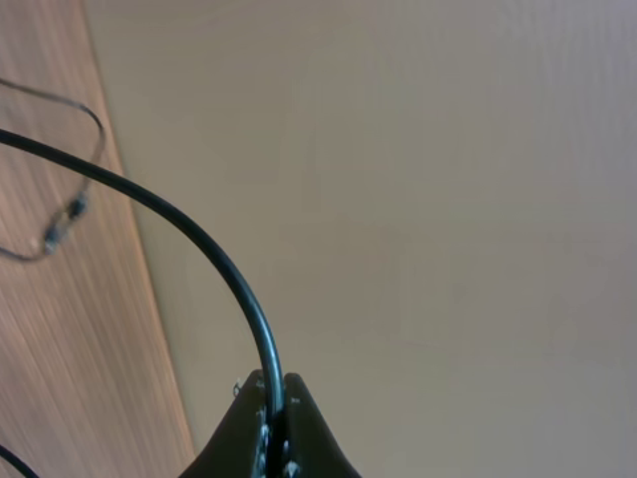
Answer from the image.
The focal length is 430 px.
Is the spot at (605, 453) farther from the camera than the spot at (555, 116), or is it the other way around?
Answer: The spot at (605, 453)
the depth at the spot at (51, 36)?
Answer: 16.4 inches
What distance separates the spot at (73, 320) from the spot at (555, 116)?
Answer: 19.3 inches
camera to the spot at (73, 320) distance pls
Answer: 17.6 inches
Estimate how far from the lens the spot at (455, 442) is.
Answer: 19.0 inches
Checking: how far is the spot at (506, 219) from my camera right now?
Answer: 14.8 inches
